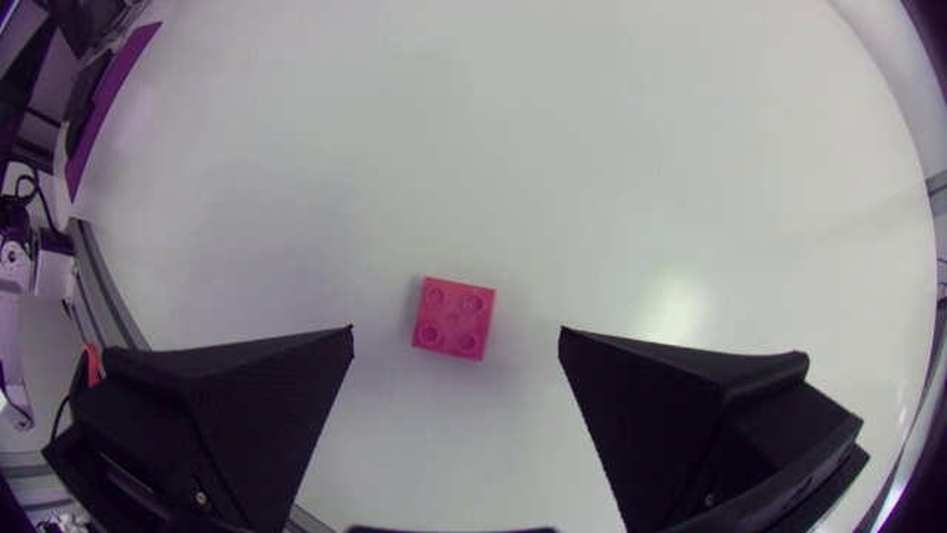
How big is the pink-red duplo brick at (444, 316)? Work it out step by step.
Actual span ≈ 3.0 cm
Opposite edges: (418, 312), (489, 325)
Apparent span = √((489 − 418)² + (325 − 312)²) = 72 px
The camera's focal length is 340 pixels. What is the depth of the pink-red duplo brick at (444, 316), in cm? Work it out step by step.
Distance = focal length × actual span / apparent span = 340 × 3.0 / 72 = 14.2 cm
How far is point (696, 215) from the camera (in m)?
0.150
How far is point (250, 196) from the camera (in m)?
0.189
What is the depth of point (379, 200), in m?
0.175
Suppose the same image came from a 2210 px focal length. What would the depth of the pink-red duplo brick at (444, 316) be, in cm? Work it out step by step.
Distance = focal length × actual span / apparent span = 2210 × 3.0 / 72 = 92.1 cm
